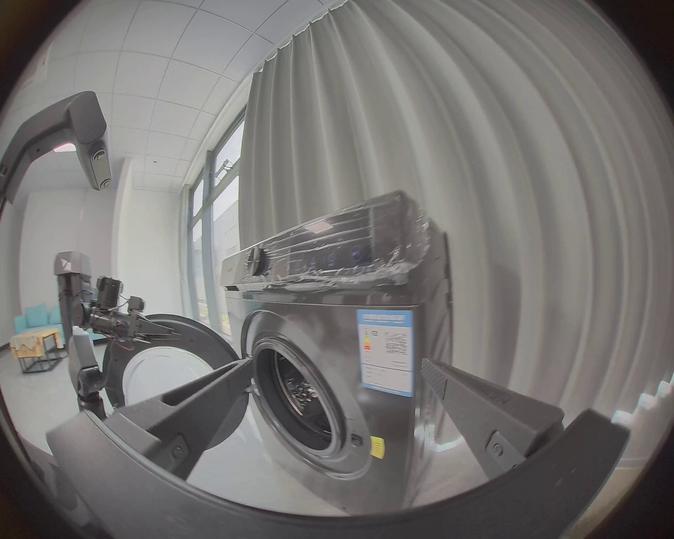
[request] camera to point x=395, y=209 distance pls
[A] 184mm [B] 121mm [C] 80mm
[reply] [A] 184mm
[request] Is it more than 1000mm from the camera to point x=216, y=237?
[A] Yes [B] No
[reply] [A] Yes
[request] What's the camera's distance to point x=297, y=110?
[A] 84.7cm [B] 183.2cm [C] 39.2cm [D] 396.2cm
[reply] [A] 84.7cm
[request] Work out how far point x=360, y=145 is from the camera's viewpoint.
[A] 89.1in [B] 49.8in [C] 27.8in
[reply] [C] 27.8in
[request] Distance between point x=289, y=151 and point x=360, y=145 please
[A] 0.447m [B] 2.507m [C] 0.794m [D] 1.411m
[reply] [A] 0.447m
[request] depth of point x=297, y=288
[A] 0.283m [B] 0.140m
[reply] [A] 0.283m
